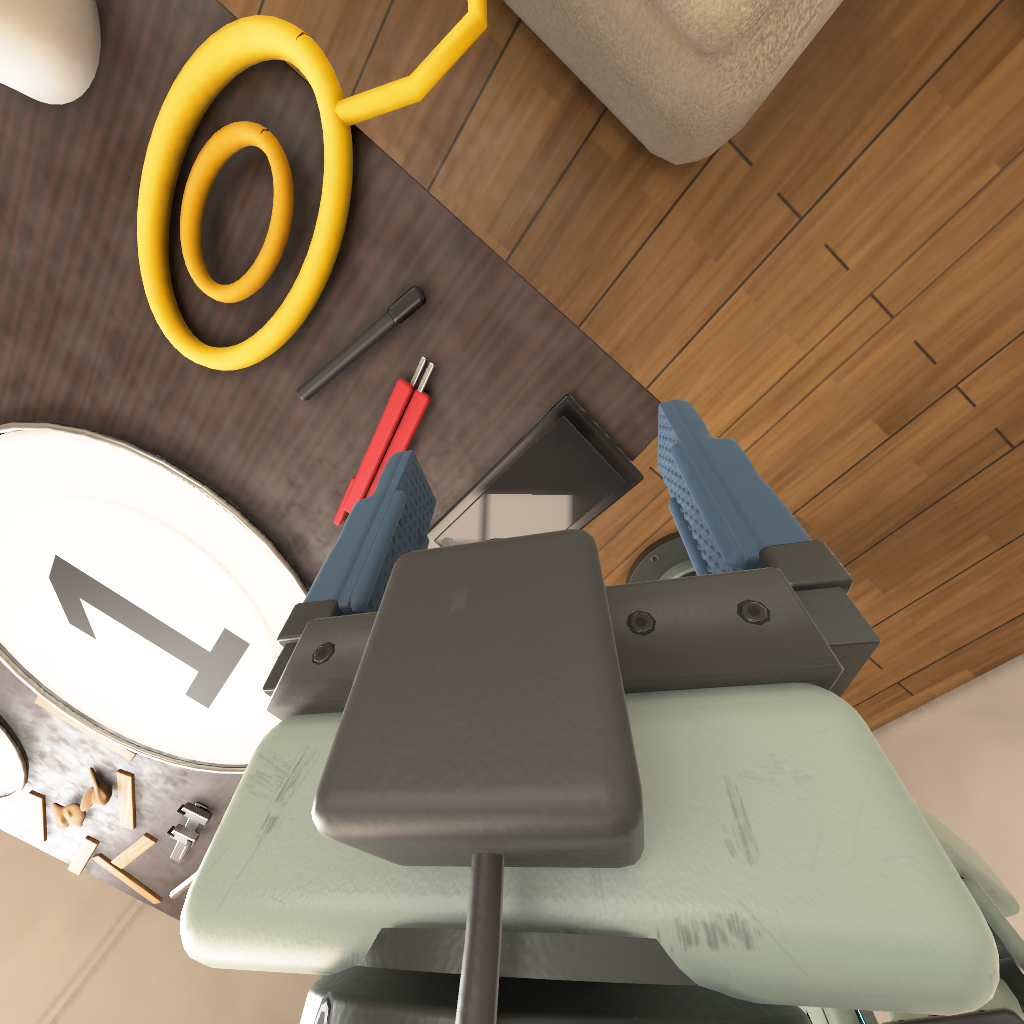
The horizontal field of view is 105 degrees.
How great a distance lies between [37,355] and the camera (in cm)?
51.3

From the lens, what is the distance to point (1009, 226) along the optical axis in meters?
0.928

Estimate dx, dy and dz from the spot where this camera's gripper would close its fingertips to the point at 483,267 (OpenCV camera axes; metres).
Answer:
(-0.040, -0.238, 0.256)

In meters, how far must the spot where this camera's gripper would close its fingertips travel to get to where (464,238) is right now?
0.367

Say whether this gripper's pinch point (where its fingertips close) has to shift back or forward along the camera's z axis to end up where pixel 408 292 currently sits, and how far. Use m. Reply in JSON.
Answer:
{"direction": "forward", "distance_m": 0.258}

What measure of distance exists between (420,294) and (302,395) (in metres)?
0.192

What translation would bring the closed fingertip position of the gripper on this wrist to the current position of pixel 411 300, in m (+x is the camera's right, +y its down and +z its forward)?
(-0.118, -0.205, 0.260)

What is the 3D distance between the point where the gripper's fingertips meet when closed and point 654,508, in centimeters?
122.9

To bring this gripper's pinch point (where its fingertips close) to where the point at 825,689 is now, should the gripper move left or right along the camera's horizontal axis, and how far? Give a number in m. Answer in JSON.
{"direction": "right", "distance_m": 0.035}

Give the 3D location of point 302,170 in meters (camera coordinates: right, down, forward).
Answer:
(-0.217, -0.353, 0.400)

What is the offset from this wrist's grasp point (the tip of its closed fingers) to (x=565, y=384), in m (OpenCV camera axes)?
(0.052, -0.125, 0.290)

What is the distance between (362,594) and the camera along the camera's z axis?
103mm

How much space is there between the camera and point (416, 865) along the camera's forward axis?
0.150 ft

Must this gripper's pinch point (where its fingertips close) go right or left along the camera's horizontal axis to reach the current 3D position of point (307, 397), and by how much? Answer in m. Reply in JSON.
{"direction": "left", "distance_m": 0.262}

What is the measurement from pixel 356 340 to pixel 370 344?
16 millimetres

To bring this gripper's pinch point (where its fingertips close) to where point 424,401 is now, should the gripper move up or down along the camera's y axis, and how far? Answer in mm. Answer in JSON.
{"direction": "up", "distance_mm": 109}

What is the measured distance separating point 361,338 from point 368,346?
0.011 metres

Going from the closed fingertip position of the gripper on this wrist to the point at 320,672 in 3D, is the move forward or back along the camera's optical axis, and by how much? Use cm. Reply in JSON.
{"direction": "back", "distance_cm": 8.3}

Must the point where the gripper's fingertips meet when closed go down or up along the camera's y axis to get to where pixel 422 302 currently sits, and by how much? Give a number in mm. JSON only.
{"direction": "up", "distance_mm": 205}

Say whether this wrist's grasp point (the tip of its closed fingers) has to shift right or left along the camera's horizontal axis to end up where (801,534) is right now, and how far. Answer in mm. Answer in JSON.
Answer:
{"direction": "right", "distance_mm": 53}
